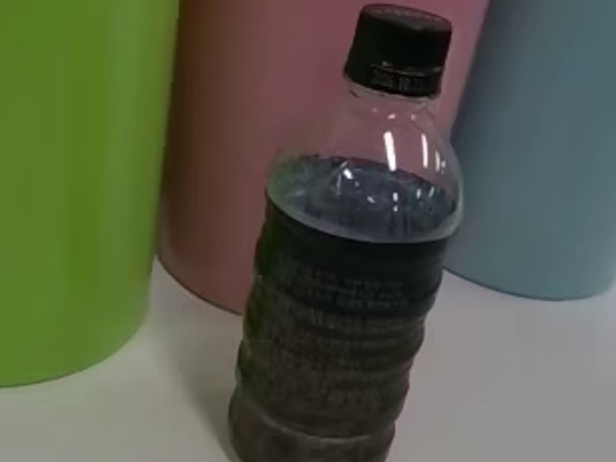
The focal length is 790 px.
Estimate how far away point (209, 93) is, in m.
0.37
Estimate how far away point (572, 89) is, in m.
0.41
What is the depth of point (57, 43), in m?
0.27
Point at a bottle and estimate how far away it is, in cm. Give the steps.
Position in the image: (350, 250)
Edges: (263, 223), (440, 277)
Apparent span = sqrt((440 - 263)**2 + (277 - 223)**2) = 185 px
Physical span ~ 6.4 cm
Distance from the camera = focal length * physical span / apparent span = 790 * 6.4 / 185 = 27.3 cm
